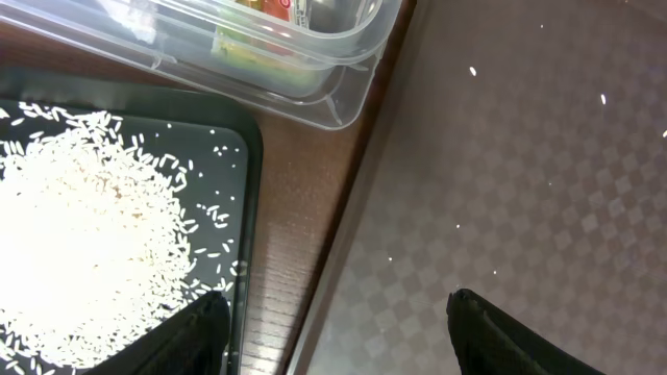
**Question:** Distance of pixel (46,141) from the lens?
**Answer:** About 7.1 inches.

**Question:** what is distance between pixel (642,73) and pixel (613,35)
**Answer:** About 1.4 inches.

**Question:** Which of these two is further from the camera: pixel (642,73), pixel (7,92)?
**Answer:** Pixel (642,73).

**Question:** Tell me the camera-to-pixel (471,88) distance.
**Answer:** About 8.9 inches.

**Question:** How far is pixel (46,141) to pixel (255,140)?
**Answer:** About 4.4 inches.

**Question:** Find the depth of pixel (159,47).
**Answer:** About 7.1 inches.

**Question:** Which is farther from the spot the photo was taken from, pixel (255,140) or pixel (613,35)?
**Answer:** Pixel (613,35).

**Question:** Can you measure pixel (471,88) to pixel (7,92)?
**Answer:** About 10.6 inches.

